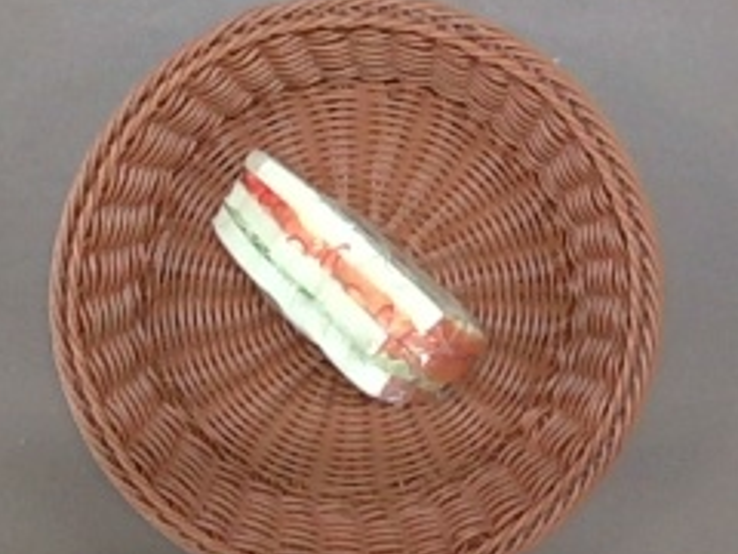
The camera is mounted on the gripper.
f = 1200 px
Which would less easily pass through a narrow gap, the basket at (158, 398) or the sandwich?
The basket
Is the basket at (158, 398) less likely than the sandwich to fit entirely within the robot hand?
Yes
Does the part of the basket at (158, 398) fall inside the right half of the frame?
No
